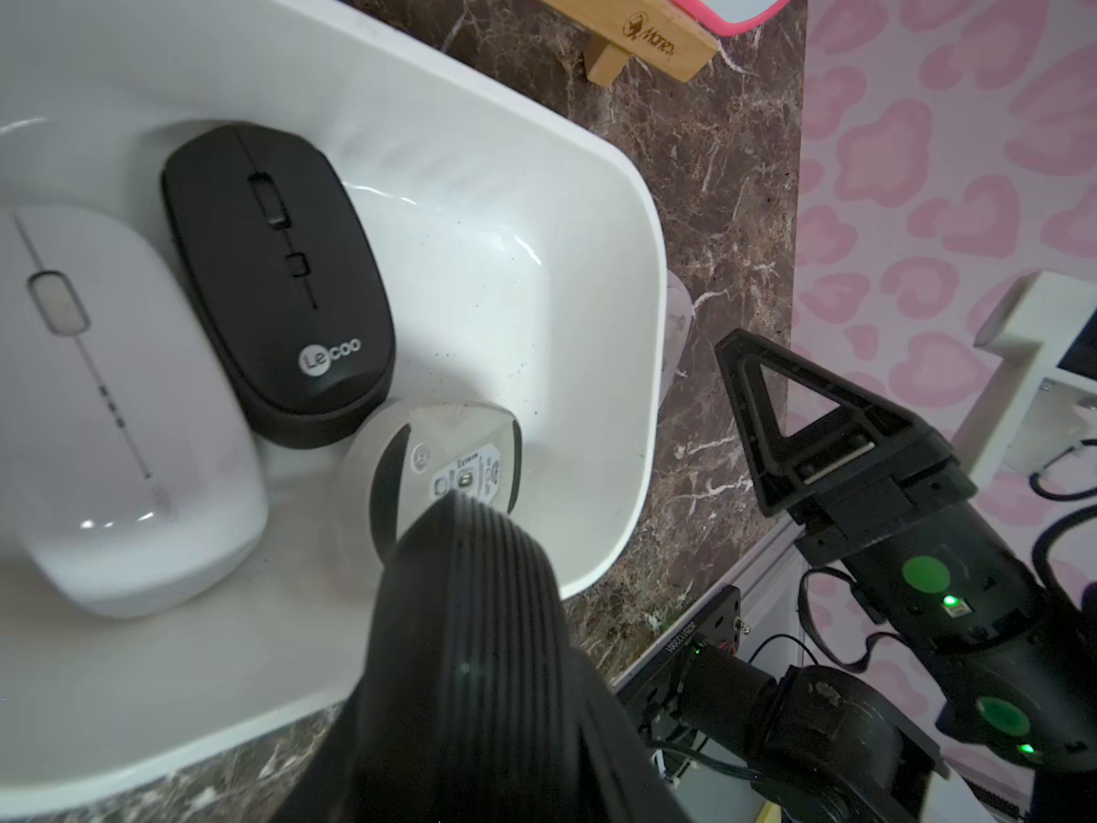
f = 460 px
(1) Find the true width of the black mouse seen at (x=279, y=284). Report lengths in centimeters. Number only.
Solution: 5.7
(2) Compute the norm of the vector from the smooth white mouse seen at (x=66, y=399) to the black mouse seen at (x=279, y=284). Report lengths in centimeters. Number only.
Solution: 6.1
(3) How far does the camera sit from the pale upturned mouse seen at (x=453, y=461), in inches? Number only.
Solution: 6.6
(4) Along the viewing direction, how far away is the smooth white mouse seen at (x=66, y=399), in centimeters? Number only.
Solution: 11.5
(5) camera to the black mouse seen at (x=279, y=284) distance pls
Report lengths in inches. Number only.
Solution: 5.7
